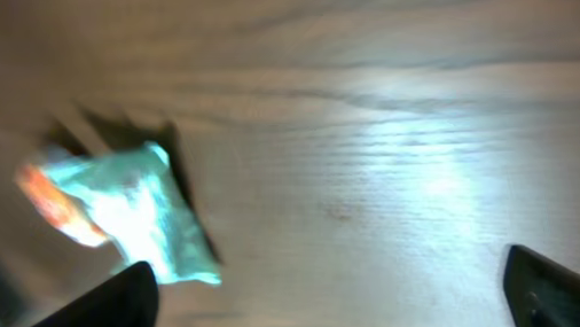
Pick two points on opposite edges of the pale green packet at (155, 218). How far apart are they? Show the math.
Actual size ≈ 12.8 cm
Endpoints: (100, 157), (214, 284)
Size in the image = √((214 - 100)² + (284 - 157)²) = 171 px
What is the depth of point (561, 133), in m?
0.154
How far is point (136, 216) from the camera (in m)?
0.234
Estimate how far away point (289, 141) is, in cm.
20.7
